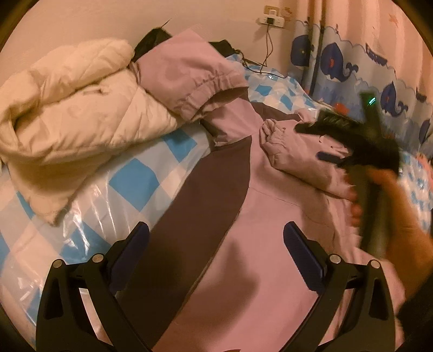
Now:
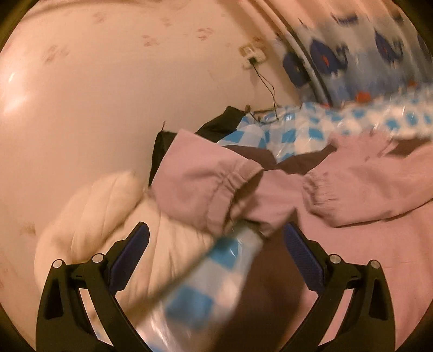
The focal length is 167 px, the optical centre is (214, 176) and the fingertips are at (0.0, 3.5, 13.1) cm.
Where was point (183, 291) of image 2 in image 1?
[133, 163]
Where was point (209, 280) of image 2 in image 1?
[159, 161]
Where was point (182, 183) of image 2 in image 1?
[177, 64]
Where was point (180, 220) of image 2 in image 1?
[155, 97]
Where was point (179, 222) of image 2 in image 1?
[153, 98]
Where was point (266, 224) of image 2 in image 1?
[223, 134]
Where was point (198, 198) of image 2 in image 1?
[187, 81]
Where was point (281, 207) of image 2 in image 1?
[240, 128]
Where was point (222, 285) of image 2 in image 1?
[168, 171]
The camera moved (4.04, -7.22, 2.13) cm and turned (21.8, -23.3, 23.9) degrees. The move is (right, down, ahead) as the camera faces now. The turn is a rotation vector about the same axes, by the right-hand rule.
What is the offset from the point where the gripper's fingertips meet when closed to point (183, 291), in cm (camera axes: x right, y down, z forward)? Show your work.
Same point in image 1: (133, 163)
Lens distortion: too large to triangulate
Estimated depth ≈ 19.6 cm
Right of the camera ≈ -4.5 cm
Down from the camera ≈ 16.5 cm
From the fingertips = (right, down, depth) − fingertips = (-4.5, 16.5, 19.6) − (0.0, 3.5, 13.1) = (-4.5, 13.0, 6.5) cm
Between the fingers? no
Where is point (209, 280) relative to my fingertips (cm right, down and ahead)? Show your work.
Same point in image 1: (159, 161)
Lens distortion: too large to triangulate
Estimated depth ≈ 21.6 cm
Right of the camera ≈ -0.8 cm
Down from the camera ≈ 15.5 cm
From the fingertips = (right, down, depth) − fingertips = (-0.8, 15.5, 21.6) − (0.0, 3.5, 13.1) = (-0.8, 12.0, 8.5) cm
Between the fingers? no
